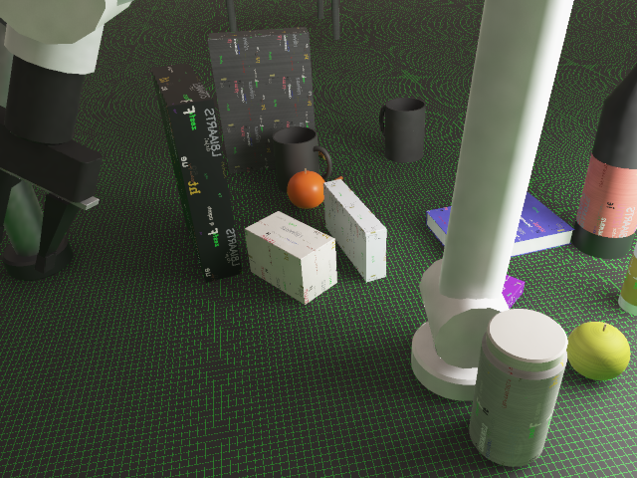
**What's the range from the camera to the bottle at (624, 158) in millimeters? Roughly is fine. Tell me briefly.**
739 mm or so.

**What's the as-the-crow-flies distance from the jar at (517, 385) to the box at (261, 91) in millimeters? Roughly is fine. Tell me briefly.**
Best guess: 772 mm.

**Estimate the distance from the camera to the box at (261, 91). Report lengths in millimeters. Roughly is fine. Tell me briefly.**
Approximately 1062 mm.

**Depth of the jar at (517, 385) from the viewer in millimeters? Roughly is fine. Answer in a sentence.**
Its depth is about 480 mm.

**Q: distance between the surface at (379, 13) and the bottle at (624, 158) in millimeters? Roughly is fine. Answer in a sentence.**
I'd say 1917 mm.

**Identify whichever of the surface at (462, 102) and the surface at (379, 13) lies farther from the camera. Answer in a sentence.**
That would be the surface at (379, 13).

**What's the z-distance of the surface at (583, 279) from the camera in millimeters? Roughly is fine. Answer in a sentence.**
That's 791 mm.

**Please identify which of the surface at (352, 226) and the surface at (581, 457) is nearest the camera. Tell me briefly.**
The surface at (581, 457), I think.

